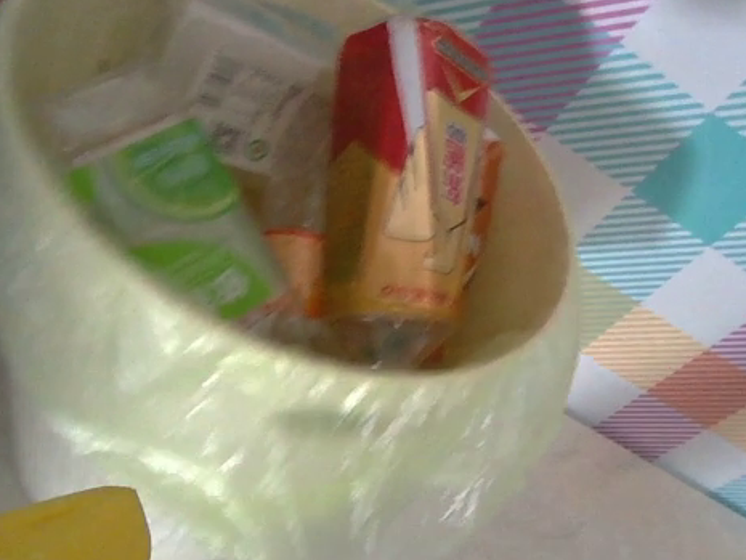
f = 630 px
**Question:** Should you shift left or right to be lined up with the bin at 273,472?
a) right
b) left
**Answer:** b)

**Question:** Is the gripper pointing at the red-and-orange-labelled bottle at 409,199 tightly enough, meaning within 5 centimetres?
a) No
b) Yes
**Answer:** b)

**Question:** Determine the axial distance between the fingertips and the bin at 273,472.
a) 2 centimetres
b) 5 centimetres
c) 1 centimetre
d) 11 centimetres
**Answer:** d)

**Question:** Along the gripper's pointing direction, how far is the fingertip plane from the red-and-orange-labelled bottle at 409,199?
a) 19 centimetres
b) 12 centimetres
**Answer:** a)

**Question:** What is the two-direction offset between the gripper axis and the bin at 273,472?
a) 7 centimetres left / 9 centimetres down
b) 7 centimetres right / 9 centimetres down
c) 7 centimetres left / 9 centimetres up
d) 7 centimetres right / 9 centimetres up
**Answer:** a)

